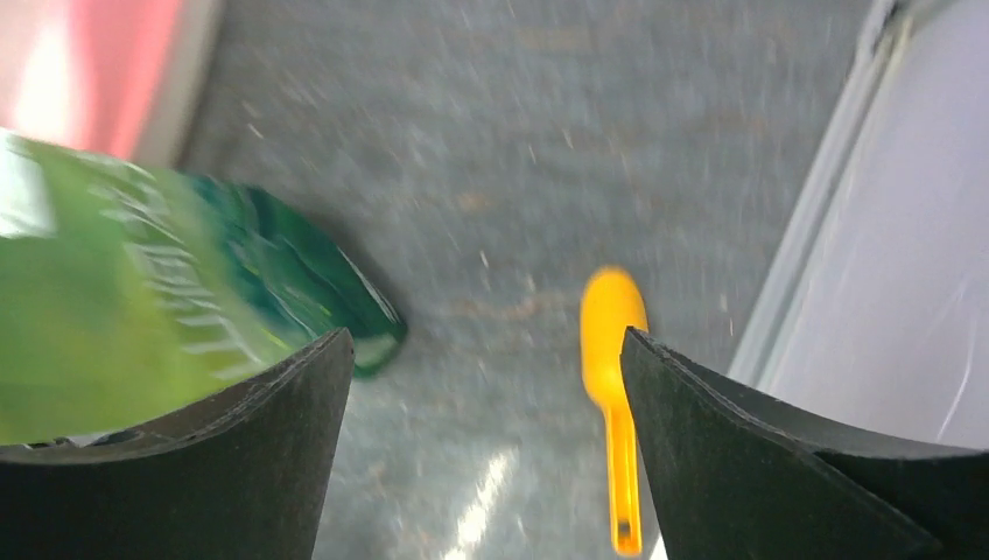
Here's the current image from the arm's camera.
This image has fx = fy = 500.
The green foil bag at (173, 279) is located 23 cm from the end effector's fingertips.
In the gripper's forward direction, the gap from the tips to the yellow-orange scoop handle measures 17 cm.
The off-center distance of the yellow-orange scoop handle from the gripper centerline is 11 cm to the right.
